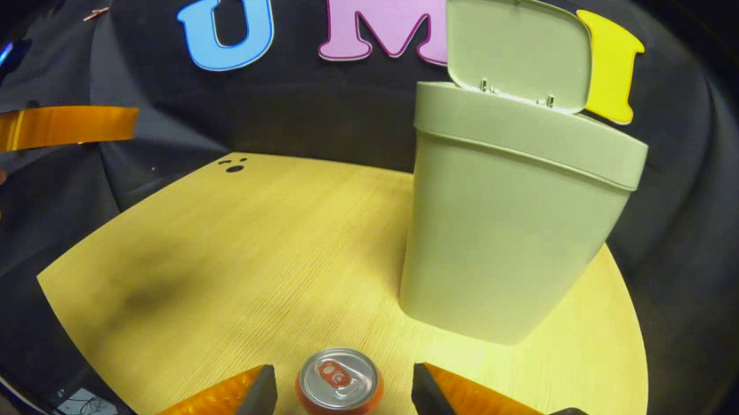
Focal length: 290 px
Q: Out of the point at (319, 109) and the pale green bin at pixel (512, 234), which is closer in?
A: The pale green bin at pixel (512, 234)
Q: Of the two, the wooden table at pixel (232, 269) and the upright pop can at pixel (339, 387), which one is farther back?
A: The wooden table
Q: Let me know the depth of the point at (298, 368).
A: Approx. 24.8 cm
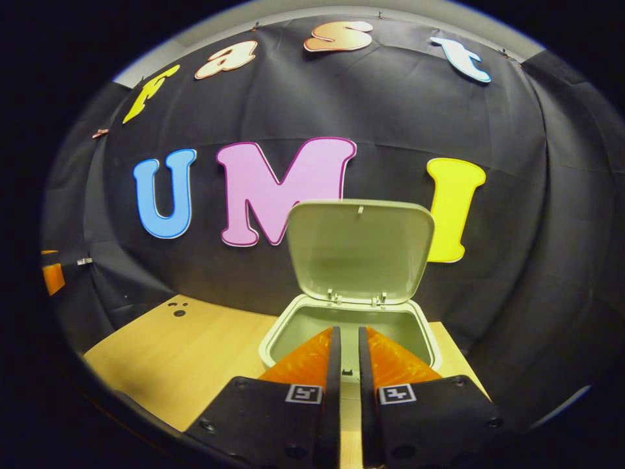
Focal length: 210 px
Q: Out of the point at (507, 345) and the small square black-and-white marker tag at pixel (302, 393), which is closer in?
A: The small square black-and-white marker tag at pixel (302, 393)
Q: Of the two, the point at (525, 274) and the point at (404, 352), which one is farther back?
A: The point at (525, 274)
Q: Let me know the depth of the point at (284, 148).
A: Approx. 45.2 cm
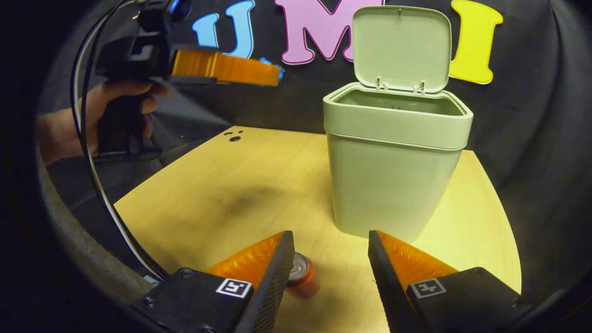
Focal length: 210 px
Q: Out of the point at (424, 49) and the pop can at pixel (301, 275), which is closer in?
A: The pop can at pixel (301, 275)
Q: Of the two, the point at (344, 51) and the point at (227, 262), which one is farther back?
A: The point at (344, 51)
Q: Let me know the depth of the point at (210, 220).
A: Approx. 45.7 cm
